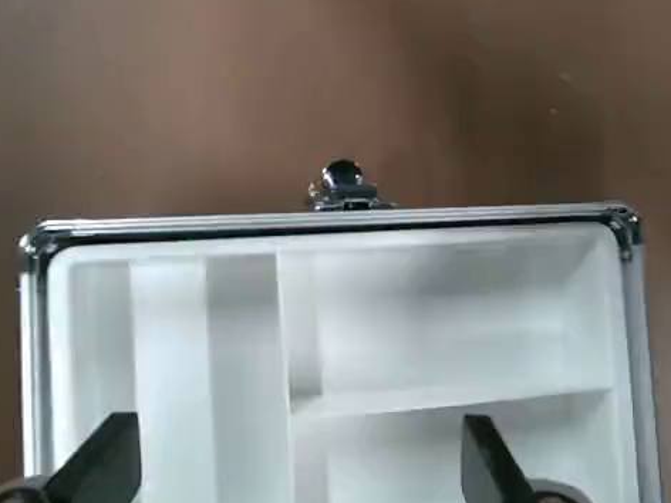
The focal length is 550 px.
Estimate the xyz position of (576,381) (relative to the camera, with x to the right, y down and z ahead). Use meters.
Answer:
(0.108, 0.058, 0.248)

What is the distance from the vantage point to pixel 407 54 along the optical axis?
35.0 cm

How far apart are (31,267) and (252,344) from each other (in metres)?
0.09

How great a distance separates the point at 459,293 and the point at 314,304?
0.218 feet

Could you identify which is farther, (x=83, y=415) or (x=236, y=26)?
(x=236, y=26)

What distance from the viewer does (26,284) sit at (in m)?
0.20

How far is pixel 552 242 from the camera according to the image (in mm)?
239

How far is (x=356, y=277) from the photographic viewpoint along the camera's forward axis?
243mm

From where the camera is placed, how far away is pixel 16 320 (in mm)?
307

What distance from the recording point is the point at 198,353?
0.776 feet

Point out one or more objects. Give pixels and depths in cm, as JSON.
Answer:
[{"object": "partition", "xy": [331, 392], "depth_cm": 24.1}]

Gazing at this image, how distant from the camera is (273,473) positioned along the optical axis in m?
0.24

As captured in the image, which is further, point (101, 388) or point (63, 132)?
point (63, 132)

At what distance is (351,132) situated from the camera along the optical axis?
13.47 inches

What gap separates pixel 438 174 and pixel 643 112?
155 mm

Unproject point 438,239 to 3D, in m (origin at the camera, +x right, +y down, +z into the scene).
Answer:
(0.042, -0.005, 0.223)

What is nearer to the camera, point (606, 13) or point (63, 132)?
point (63, 132)

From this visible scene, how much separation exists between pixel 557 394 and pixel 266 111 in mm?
224
